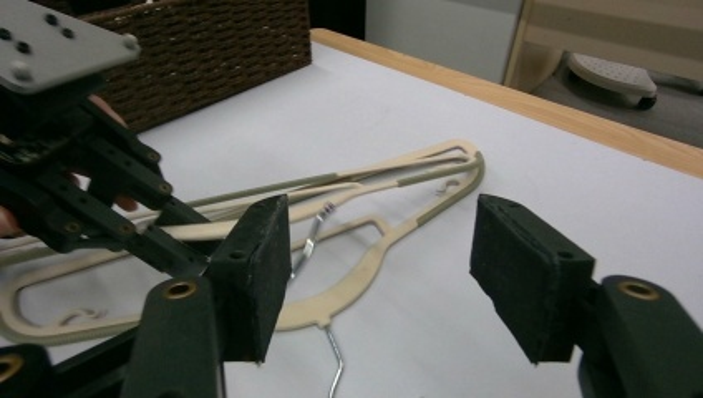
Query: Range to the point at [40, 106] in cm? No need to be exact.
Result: Maybe 17 cm.
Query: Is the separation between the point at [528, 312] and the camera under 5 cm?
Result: no
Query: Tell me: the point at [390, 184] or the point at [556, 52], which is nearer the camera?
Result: The nearer one is the point at [390, 184].
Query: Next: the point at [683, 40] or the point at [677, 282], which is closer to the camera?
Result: The point at [677, 282], by the look of it.
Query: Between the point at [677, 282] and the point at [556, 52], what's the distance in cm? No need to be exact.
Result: Straight line: 176 cm.
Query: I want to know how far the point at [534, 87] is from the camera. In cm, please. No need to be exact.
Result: Maybe 166 cm.
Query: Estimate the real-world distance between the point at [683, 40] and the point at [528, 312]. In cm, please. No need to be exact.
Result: About 142 cm, straight-line.
